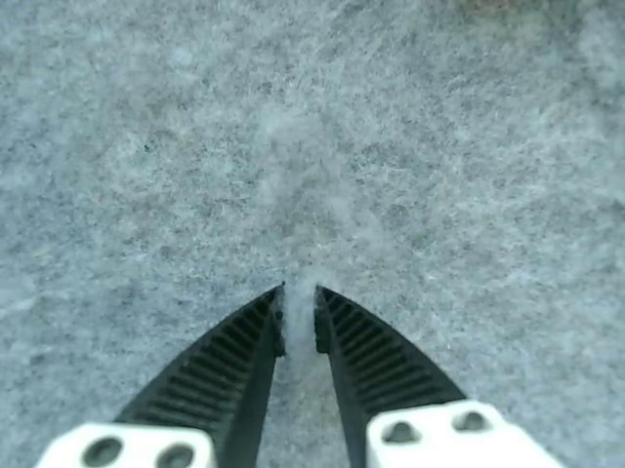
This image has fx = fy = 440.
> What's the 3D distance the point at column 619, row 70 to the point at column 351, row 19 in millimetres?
The direct distance between the point at column 619, row 70 and the point at column 351, row 19 works out to 82 mm.
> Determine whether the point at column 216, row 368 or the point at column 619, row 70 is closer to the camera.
The nearer to the camera, of the point at column 216, row 368 and the point at column 619, row 70, is the point at column 216, row 368.
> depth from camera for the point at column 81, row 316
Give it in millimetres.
The point at column 81, row 316 has a depth from the camera of 143 mm.
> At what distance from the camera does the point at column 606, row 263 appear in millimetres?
The distance from the camera to the point at column 606, row 263 is 129 mm.
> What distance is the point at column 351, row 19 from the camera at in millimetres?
The distance from the camera to the point at column 351, row 19 is 140 mm.
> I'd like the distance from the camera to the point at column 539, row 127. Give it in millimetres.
The distance between the camera and the point at column 539, row 127 comes out to 133 mm.
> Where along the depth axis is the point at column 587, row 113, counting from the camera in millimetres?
From the viewpoint of this photo, the point at column 587, row 113 is 132 mm away.
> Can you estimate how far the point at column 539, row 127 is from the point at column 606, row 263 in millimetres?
Taking depth into account, the point at column 606, row 263 and the point at column 539, row 127 are 45 mm apart.
